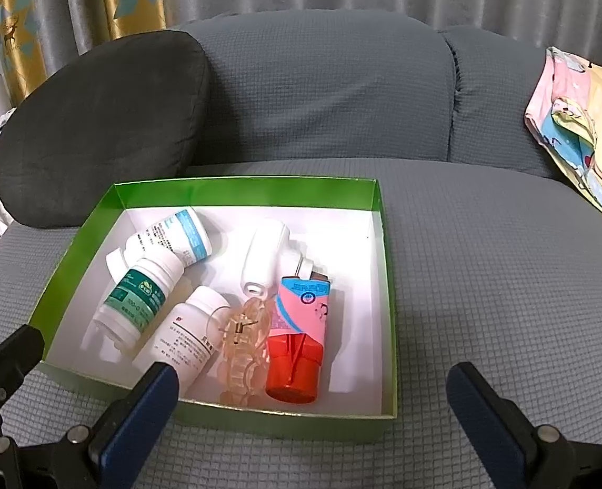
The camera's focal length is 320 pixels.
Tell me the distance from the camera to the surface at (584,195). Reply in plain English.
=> The z-distance from the camera to the surface at (584,195) is 39.1 cm.
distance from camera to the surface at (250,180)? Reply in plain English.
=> Along the camera's viewing axis, the surface at (250,180) is 28.8 cm out.
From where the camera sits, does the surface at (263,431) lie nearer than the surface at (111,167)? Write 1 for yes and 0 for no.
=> 1
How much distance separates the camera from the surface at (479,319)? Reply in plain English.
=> The distance from the camera to the surface at (479,319) is 25.0 cm.
